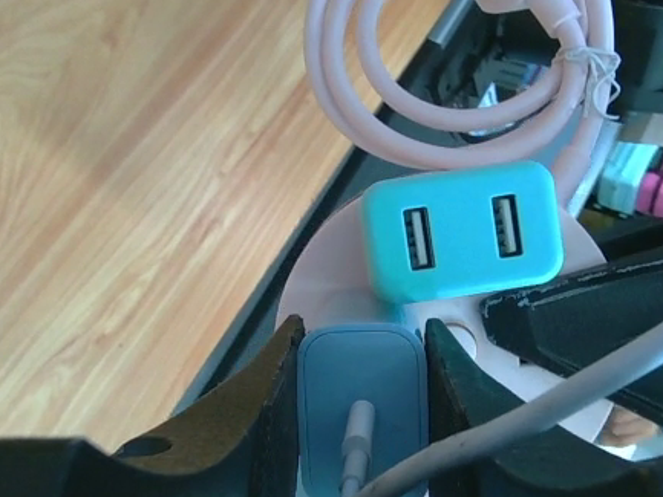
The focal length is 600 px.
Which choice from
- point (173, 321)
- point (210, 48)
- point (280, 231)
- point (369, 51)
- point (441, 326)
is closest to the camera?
point (441, 326)

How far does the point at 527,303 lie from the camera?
15.5 centimetres

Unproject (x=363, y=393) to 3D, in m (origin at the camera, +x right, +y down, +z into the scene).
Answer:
(0.006, 0.029, 0.118)

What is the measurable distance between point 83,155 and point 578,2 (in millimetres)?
179

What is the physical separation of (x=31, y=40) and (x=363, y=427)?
0.170 m

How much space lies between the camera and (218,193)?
293 millimetres

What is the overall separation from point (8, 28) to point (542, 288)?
0.592 feet

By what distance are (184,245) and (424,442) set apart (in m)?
0.198

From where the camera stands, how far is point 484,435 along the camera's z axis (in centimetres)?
7.5

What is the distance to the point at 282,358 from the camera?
0.111 meters

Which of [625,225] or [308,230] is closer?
[625,225]

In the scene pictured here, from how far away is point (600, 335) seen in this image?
6.09 inches

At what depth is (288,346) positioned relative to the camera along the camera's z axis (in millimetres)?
118

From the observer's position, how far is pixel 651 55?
0.356m

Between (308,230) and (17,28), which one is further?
(308,230)

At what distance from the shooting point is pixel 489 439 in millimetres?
73

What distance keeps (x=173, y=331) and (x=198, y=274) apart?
0.031 m

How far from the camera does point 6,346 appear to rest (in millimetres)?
234

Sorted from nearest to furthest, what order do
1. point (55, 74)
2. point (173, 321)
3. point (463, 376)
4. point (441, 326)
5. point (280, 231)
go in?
point (463, 376) < point (441, 326) < point (55, 74) < point (173, 321) < point (280, 231)

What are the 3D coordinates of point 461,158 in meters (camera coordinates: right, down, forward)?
(0.036, -0.025, 0.162)

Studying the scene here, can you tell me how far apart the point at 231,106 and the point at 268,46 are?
0.034 m

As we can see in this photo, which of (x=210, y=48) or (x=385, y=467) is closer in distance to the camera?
(x=385, y=467)

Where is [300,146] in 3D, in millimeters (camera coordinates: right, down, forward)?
(-16, -56, 330)
